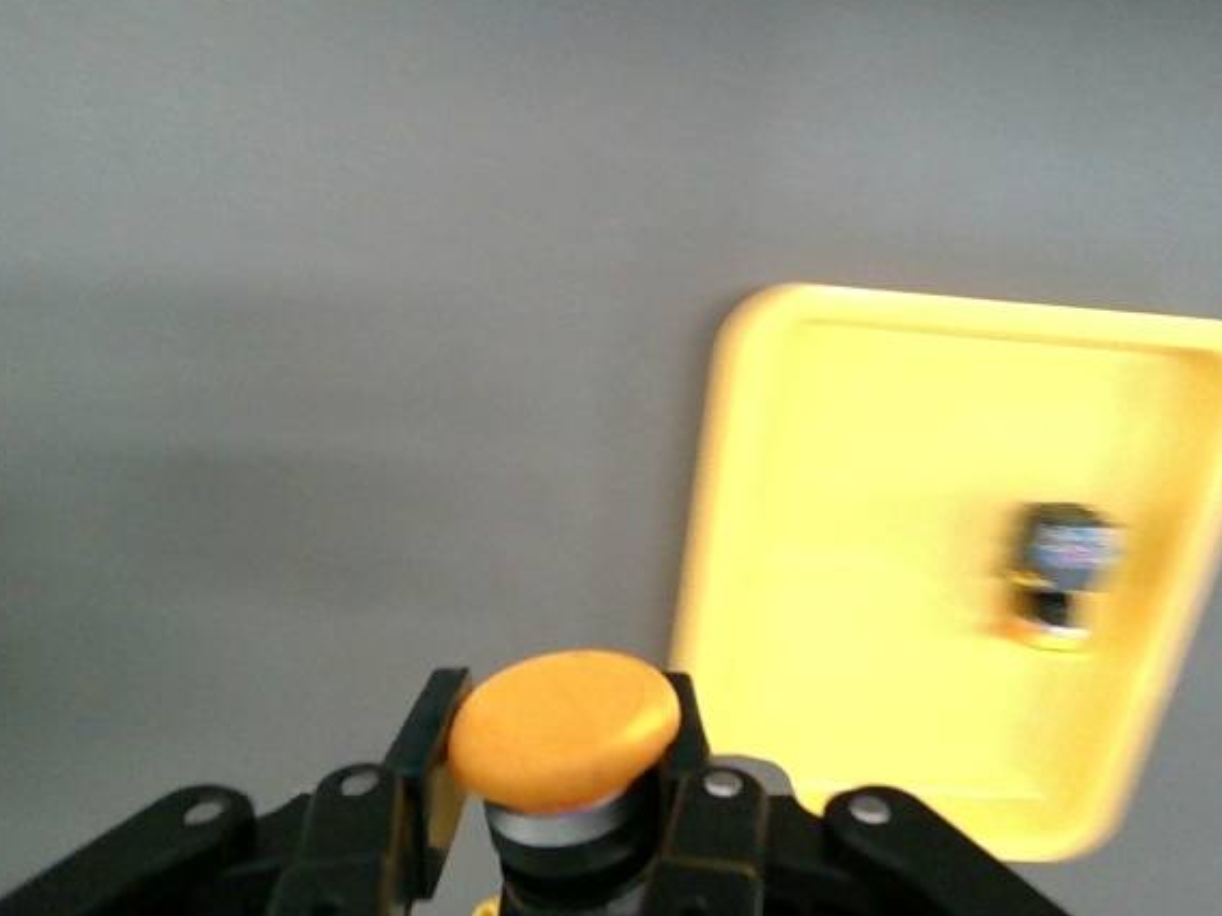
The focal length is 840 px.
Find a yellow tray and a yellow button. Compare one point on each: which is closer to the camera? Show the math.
Yellow tray: at (882, 432), depth ≈ 42.8 cm
Yellow button: at (561, 729), depth ≈ 12.7 cm
Comparison: 12.7 < 42.8
Closer to the camera: yellow button
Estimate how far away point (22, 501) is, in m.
0.437
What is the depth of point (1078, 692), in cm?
48.5
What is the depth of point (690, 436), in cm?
42.9
